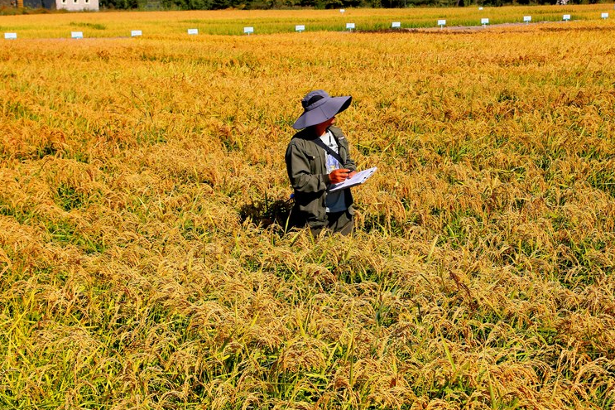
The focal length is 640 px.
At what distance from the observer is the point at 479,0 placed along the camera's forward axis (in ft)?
223

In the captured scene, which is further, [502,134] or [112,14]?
[112,14]

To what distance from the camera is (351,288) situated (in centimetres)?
363

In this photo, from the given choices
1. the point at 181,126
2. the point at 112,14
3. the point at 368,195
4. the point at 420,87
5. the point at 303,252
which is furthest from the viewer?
the point at 112,14

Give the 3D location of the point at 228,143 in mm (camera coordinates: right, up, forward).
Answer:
(-910, 710, 7459)

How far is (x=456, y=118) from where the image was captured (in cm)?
788

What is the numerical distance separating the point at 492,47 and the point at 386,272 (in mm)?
14444

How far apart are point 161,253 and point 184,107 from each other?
205 inches

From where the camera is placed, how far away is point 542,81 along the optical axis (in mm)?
10441

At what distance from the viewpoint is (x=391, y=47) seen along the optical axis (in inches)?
690

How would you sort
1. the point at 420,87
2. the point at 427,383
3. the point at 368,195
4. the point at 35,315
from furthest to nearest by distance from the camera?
the point at 420,87, the point at 368,195, the point at 35,315, the point at 427,383

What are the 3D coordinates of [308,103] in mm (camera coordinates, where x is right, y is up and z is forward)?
(6, 647, 4107)

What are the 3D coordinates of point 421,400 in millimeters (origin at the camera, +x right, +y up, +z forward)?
(444, -759, 2485)

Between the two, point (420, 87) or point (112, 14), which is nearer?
point (420, 87)

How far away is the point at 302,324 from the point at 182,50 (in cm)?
1510

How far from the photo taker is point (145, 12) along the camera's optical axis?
2235 inches

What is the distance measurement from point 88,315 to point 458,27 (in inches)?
1217

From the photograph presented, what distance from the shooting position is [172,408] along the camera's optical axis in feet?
8.79

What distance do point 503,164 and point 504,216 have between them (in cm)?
159

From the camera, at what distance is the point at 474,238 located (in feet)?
14.2

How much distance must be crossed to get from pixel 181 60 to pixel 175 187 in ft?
33.3

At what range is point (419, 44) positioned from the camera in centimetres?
1821

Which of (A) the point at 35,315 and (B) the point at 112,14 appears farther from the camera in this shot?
(B) the point at 112,14
